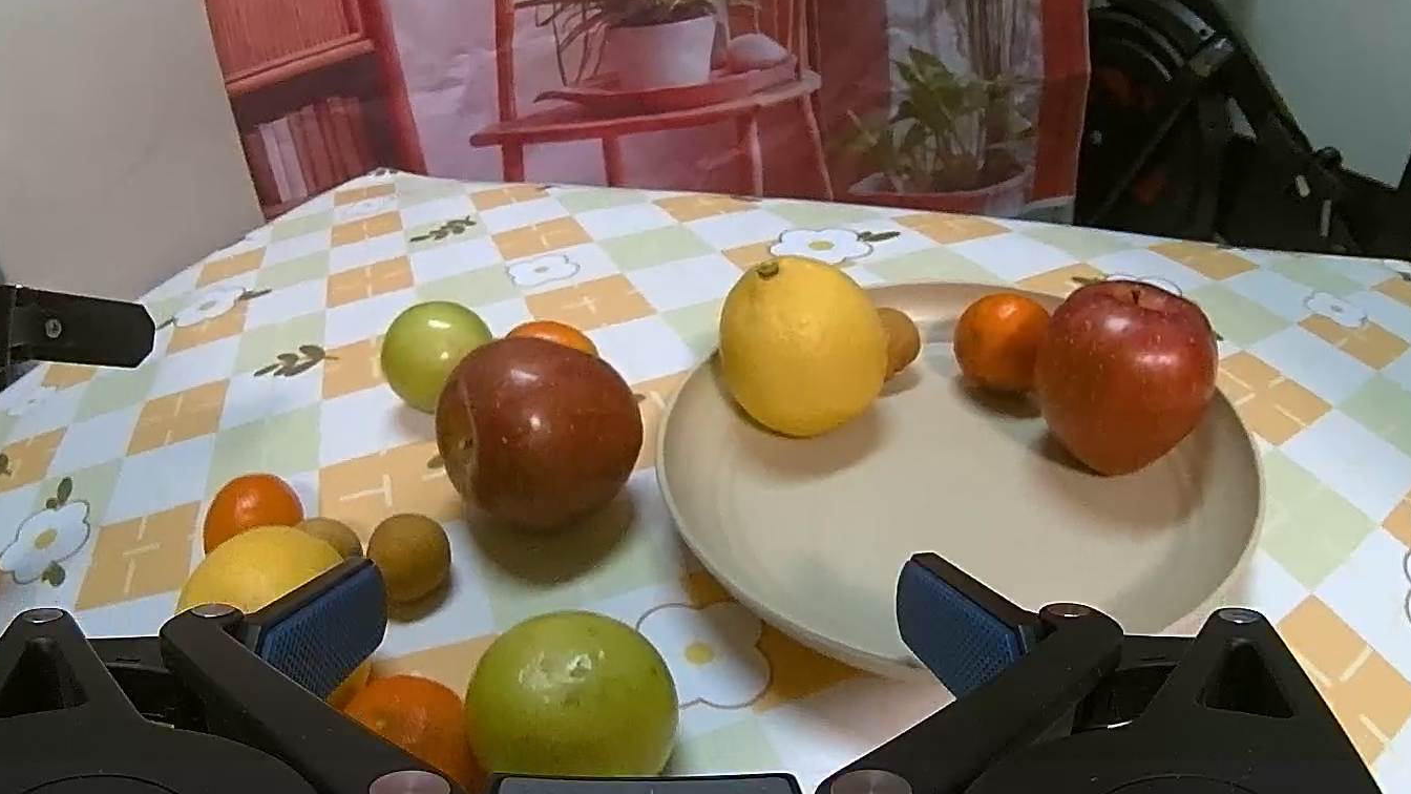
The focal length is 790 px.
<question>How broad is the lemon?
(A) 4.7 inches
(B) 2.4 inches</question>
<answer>B</answer>
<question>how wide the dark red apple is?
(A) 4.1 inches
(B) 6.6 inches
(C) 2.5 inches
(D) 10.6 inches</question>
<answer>C</answer>
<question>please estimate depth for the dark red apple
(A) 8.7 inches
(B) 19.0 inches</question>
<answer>A</answer>
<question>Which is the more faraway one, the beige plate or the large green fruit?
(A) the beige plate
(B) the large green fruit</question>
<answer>A</answer>
